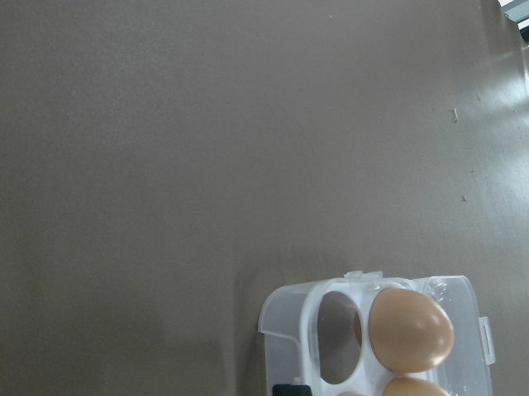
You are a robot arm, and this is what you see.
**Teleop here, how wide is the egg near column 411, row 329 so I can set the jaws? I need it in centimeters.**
4.0

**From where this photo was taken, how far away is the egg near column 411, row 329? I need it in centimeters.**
18.5

